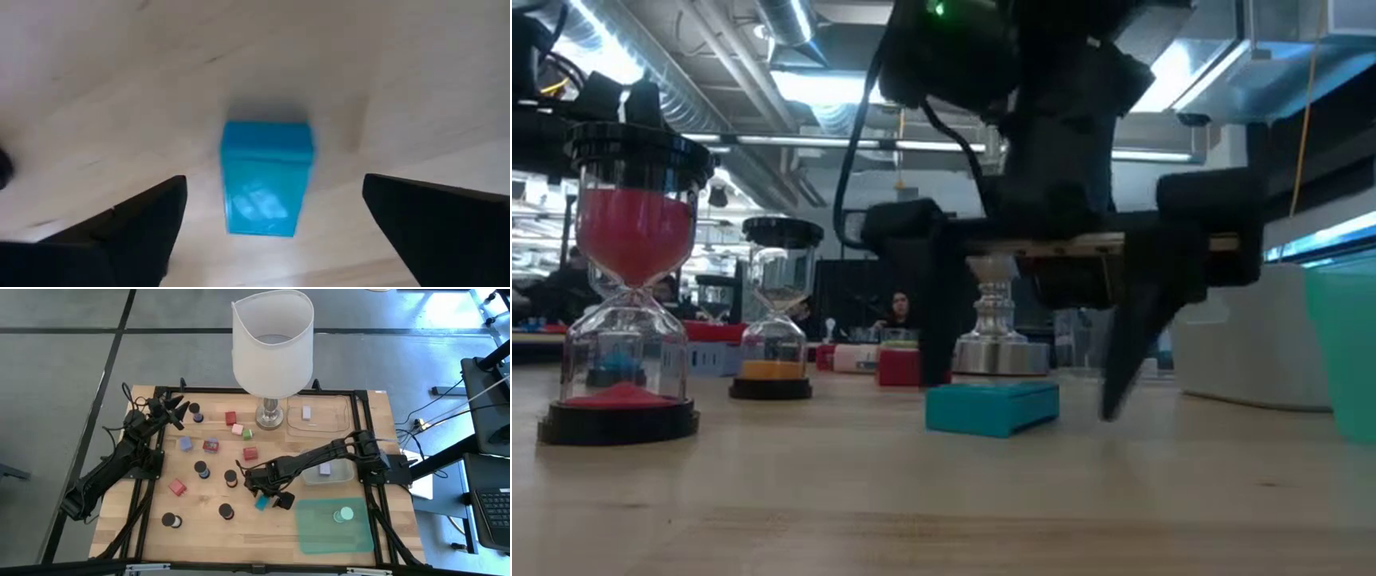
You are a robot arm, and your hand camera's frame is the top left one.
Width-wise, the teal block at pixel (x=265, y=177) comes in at 3.1 cm.
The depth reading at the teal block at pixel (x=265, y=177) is 9.4 cm.
